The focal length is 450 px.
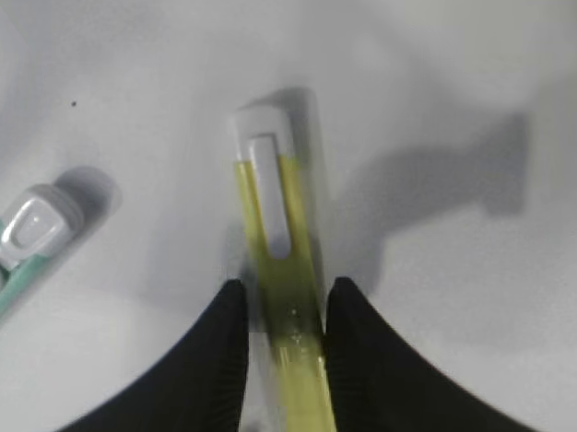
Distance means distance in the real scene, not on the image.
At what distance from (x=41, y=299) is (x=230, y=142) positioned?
0.07 m

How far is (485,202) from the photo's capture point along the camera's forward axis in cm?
12.2

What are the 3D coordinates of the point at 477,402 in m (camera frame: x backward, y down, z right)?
(-0.068, 0.027, 0.028)

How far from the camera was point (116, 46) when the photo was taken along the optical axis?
109mm

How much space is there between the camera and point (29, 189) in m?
0.11

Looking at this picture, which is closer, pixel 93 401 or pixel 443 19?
pixel 443 19

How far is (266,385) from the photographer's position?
0.439 ft

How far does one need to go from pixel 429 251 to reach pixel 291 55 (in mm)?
64

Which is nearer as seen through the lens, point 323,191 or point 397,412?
point 397,412

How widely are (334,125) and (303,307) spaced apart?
48 millimetres

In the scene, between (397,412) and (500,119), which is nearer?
(397,412)

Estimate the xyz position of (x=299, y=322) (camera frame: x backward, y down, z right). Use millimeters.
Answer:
(-119, 28, 3)

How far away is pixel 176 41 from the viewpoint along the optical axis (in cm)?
10.9

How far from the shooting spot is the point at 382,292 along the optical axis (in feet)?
0.42

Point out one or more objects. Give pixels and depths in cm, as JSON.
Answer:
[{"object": "yellow pen", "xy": [284, 297], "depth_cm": 11.7}]

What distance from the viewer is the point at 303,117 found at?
0.375ft

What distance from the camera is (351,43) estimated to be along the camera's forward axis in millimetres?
110

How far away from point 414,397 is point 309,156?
0.07 meters
